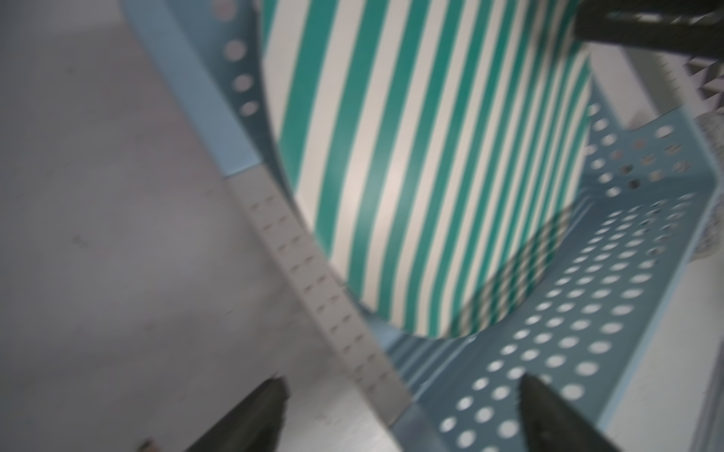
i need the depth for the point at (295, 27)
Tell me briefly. 3 in or so.
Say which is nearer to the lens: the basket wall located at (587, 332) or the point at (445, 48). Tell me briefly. The closer one is the point at (445, 48).
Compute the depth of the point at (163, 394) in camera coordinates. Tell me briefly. That's 5 in.
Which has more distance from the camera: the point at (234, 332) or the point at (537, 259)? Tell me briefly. That's the point at (537, 259).
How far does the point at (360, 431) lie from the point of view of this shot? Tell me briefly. Depth: 6 in.
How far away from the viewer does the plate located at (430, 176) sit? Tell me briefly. Estimated at 6 in.
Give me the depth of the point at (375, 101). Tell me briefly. I'd say 4 in.
